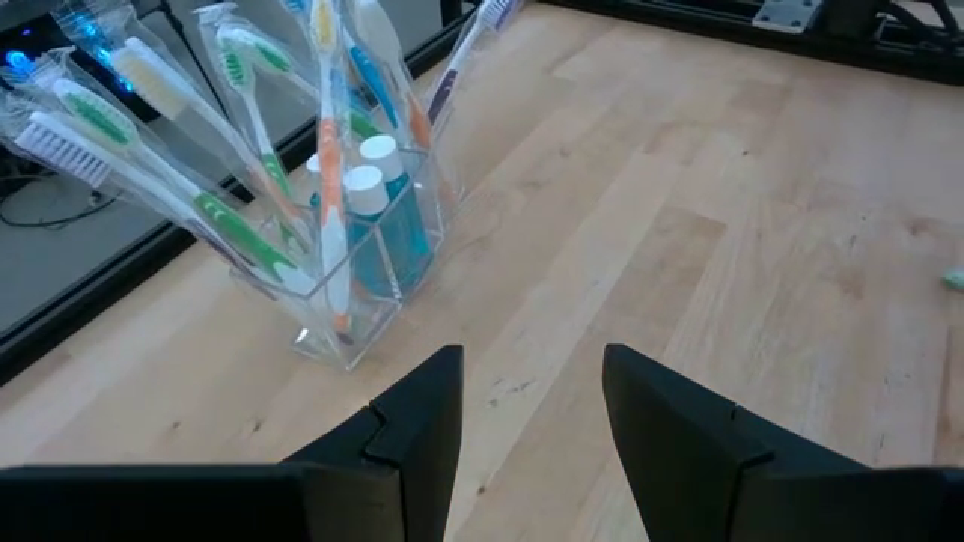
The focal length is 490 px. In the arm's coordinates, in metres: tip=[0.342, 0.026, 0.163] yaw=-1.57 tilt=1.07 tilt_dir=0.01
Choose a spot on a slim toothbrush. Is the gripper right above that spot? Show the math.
Slim toothbrush: at (326, 24)
Spot straight below the gripper: below the picture
Offset right in the picture ≈ -0.096 m
Offset up in the picture ≈ 0.209 m
Picture right, in the arm's axes = (cos(yaw), sin(yaw)) = (cos(-1.57), sin(-1.57)) = (0.001, -1.000)
Picture up, in the arm's axes = (-sin(yaw), cos(yaw)) = (1.000, 0.001)
Move = offset right × picture right + offset up × picture up = -0.096 × (0.001, -1.000) + 0.209 × (1.000, 0.001) = (0.209, 0.096) m
Target = tip + move = (0.342, 0.026) + (0.209, 0.096) = (0.551, 0.122) m
Length of the move = √(0.209² + 0.096²) = 0.230 m
Lined up (within 0.02 m)? 0.230 ≥ 0.02, so no
